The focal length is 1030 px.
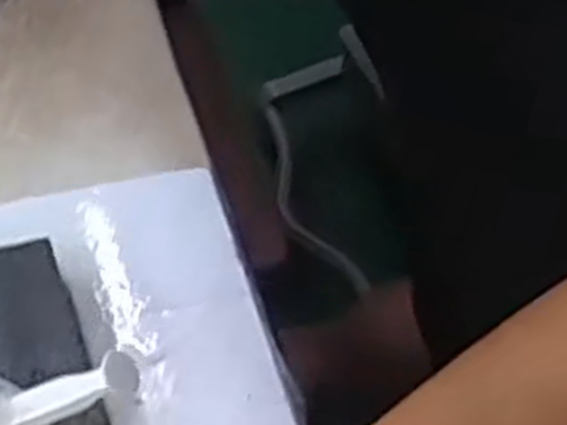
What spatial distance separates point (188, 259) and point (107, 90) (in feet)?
0.387

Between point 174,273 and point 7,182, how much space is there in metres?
0.101

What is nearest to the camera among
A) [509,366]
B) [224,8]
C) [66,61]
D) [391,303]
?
[509,366]

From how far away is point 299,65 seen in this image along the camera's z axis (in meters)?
1.356

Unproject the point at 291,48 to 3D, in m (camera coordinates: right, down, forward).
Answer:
(0.010, -0.215, 1.348)

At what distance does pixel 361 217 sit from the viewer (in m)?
1.409

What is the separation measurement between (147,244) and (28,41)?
0.154m

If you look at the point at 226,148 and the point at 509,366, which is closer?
the point at 509,366

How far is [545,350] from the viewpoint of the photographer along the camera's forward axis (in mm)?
406

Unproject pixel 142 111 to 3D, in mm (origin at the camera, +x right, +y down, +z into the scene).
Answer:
(-74, -53, 544)

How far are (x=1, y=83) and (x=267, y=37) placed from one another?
2.650ft

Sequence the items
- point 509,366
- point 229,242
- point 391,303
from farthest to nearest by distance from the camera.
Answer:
point 391,303 → point 229,242 → point 509,366

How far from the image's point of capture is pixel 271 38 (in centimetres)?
133.6

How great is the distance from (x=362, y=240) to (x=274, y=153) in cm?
16.9

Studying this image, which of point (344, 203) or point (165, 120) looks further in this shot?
point (344, 203)

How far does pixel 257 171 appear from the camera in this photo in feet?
4.524

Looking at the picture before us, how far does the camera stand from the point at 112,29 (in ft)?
1.891

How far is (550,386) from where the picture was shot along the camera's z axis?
397 mm

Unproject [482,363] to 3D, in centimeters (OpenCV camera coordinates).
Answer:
(7.8, 6.0, 40.9)

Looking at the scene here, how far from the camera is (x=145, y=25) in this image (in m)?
0.578

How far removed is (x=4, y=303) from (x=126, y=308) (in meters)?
0.058

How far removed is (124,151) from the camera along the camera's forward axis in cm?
52.7

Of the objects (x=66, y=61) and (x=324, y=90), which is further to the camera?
(x=324, y=90)
